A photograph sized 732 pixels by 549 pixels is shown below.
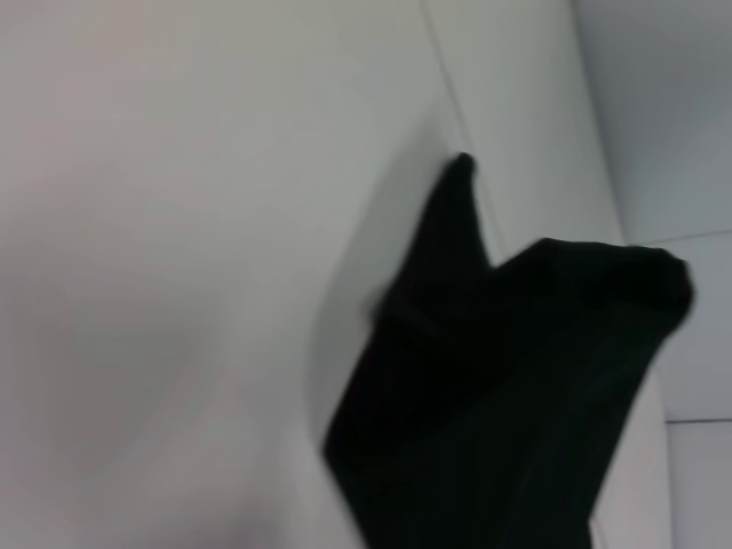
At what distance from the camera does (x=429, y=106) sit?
0.35 metres

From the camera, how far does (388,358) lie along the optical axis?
0.814 ft

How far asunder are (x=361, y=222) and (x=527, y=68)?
37.8 cm

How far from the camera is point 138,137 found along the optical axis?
0.518 ft

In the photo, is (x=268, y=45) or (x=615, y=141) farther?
(x=615, y=141)

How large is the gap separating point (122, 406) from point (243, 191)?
0.235ft

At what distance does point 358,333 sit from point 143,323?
0.341 ft

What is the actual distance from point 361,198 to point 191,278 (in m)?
0.11

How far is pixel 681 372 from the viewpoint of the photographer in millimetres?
1145

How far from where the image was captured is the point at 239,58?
19.9cm

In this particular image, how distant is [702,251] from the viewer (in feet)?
3.32

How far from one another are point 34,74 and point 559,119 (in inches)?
24.40

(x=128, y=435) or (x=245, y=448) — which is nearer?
(x=128, y=435)

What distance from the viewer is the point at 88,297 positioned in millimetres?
138

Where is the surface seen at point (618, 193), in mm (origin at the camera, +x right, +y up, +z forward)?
(370, 121, 998)

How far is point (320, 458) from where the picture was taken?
209 millimetres

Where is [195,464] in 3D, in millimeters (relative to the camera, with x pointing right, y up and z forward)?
(-37, -42, 159)

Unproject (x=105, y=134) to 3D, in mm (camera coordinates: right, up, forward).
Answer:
(-53, 31, 149)

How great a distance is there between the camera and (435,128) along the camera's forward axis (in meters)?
0.35

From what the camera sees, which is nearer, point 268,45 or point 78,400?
point 78,400

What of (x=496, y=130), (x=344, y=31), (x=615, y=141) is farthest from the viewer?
(x=615, y=141)

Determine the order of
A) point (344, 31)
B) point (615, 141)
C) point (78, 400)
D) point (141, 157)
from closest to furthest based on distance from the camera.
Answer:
point (78, 400), point (141, 157), point (344, 31), point (615, 141)

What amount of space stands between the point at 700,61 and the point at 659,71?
47mm
